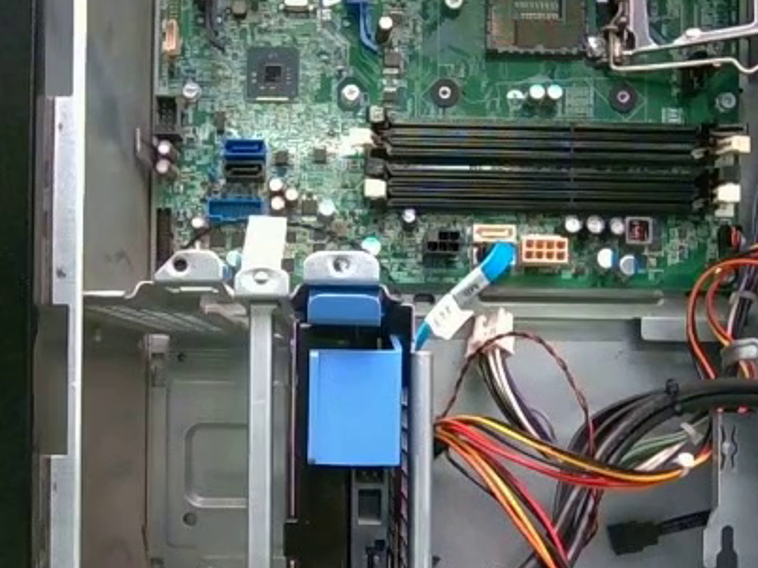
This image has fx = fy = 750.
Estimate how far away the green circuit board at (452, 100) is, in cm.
31.2
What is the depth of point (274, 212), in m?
0.31
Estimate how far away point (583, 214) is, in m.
0.31
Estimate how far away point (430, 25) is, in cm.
31.2
